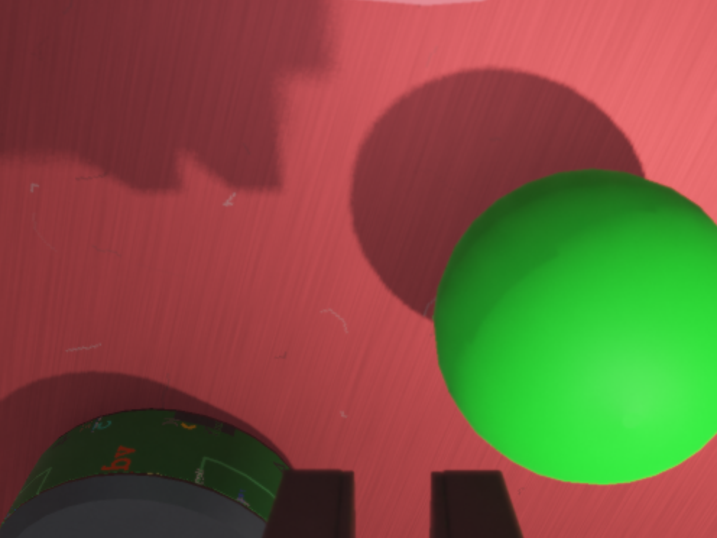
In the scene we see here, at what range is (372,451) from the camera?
231 millimetres

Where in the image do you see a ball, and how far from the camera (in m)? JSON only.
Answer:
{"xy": [596, 327], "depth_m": 0.140}

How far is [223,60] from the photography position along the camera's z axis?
182 millimetres

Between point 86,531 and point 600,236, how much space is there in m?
0.142

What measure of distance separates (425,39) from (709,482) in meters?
0.154

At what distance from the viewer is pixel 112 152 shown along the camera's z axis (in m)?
0.193

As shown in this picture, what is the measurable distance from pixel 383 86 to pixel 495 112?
0.087 feet

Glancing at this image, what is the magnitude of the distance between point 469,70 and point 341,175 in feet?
0.126

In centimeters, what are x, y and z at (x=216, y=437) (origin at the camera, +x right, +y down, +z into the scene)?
(-3.8, 4.5, 21.5)

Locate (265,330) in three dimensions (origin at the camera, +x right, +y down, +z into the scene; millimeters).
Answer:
(-25, 16, 214)

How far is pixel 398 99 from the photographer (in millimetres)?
185

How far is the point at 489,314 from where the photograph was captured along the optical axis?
0.494 feet

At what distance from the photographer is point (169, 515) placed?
197 millimetres

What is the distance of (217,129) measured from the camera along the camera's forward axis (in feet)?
0.622

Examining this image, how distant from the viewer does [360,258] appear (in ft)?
0.668

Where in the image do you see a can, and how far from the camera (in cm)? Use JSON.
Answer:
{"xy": [132, 522], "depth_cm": 19.8}
